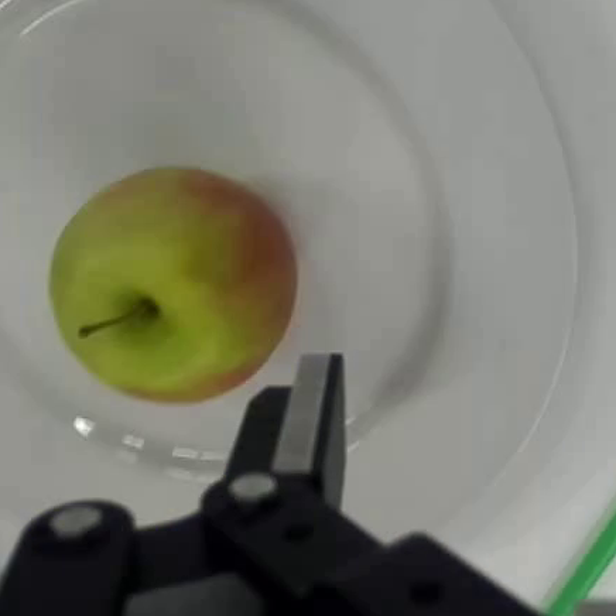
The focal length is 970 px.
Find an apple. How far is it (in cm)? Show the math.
Location: (173, 259)
Opposite edges: (50, 284), (295, 284)
Size in pixels = 295 - 50 = 245 px
Actual size ≈ 7.3 cm
Depth = focal length * actual size / size in pixels = 970 * 7.3 / 245 = 28.9 cm
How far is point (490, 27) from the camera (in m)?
0.283
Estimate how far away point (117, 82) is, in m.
0.300
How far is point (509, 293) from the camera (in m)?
0.312
